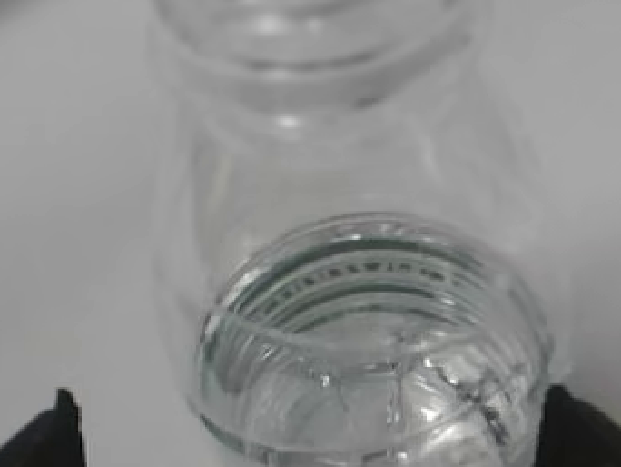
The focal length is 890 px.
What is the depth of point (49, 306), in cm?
26.7
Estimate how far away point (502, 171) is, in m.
0.278
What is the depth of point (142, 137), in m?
0.304
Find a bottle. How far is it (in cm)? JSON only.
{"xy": [320, 66], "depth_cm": 31.2}
